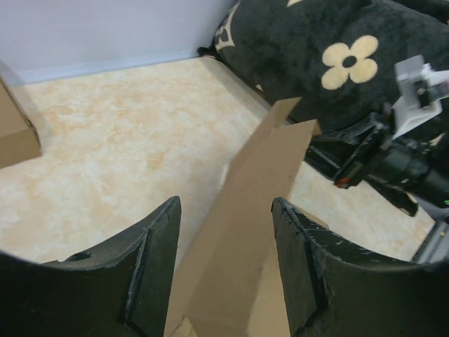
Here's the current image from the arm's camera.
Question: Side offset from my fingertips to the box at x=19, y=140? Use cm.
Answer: 31.0 centimetres to the left

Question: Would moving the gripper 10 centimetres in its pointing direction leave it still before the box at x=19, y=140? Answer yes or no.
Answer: yes

